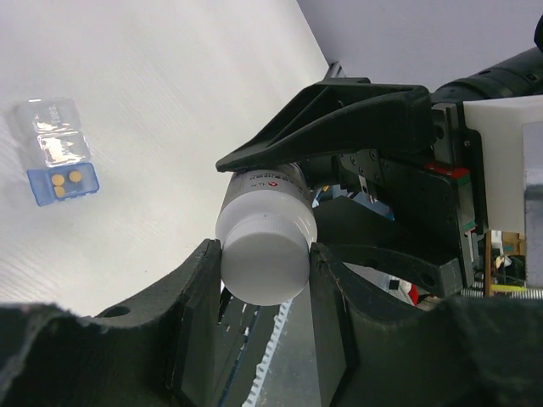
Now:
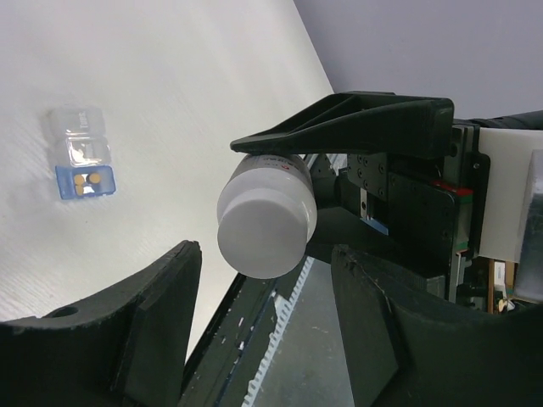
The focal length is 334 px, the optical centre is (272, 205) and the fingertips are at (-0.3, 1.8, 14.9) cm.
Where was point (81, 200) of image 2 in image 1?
[62, 202]
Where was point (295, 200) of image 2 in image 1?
[289, 221]
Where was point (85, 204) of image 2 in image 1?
[67, 206]
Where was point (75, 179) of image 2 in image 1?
[52, 180]
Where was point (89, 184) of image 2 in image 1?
[70, 184]
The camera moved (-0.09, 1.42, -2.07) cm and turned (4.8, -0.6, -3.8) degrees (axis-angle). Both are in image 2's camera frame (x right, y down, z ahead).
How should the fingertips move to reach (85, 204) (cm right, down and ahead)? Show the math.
Match in image 1: (67, 206)
Lens distortion: small
Corrected for the turn = (67, 206) rotated by (-4.8, 0.6, 3.8) degrees = (71, 220)
Parallax in y = 220 - 204 = 16 px
Pixels from centre = 220 - 205 = 15 px
Depth = (focal length × move down - pixels from centre × move ahead) / parallax = (334 × 1.42 - 15 × (-2.07)) / 16 = (474.28 - (-31.05)) / 16 = 505.33 / 16 = 31.6 cm
Right of the camera ≈ -17.9 cm
Down from the camera ≈ -0.1 cm
Offset = (right, down, depth) - fingertips = (-17.9, -0.1, 31.6) - (-0.3, 1.8, 14.9) = (-17.6, -1.9, 16.7) cm
Between the fingers? no
